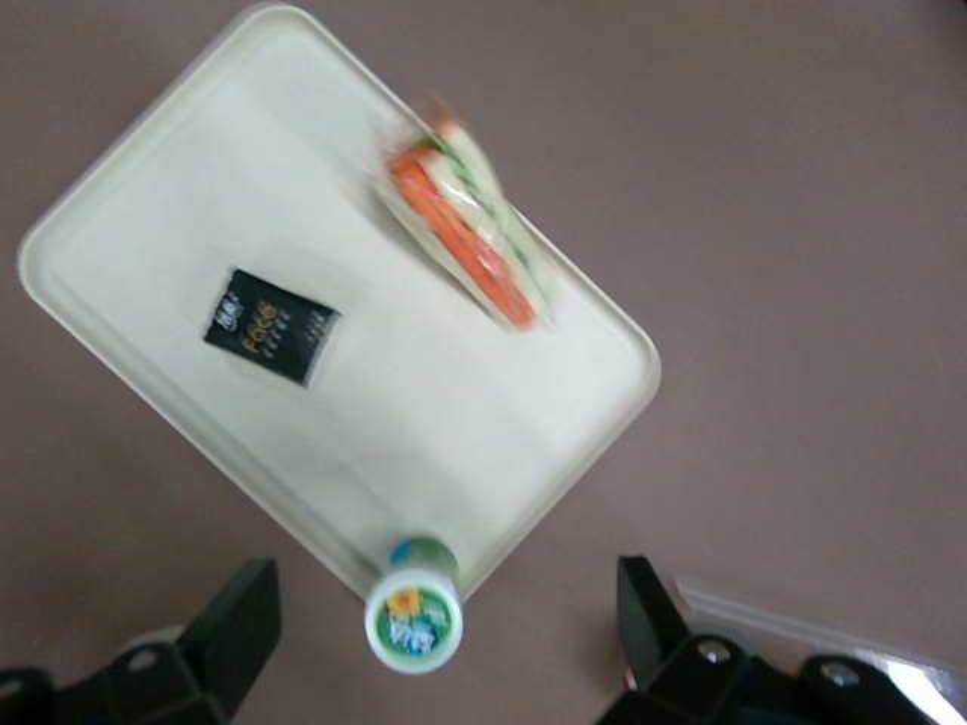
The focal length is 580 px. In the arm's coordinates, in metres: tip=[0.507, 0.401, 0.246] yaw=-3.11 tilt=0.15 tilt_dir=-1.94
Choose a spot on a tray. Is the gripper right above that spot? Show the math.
Tray: pixel (441, 423)
Going straight down, the gripper lands at: (458, 442)
Gap right in the image ≈ -0.012 m
Gap up in the image ≈ 0.014 m
Image right, in the arm's axes = (cos(yaw), sin(yaw)) = (cos(-3.11), sin(-3.11)) = (-1.000, -0.032)
Image up, in the arm's axes = (-sin(yaw), cos(yaw)) = (0.032, -1.000)
Move = gap right × image right + gap up × image up = -0.012 × (-1.000, -0.032) + 0.014 × (0.032, -1.000) = (0.012, -0.014) m
Target = tip + move = (0.507, 0.401) + (0.012, -0.014) = (0.519, 0.387) m
Length of the move = √(0.012² + (-0.014)²) = 0.018 m
Lined up (within 0.02 m)? 0.018 < 0.02, so yes
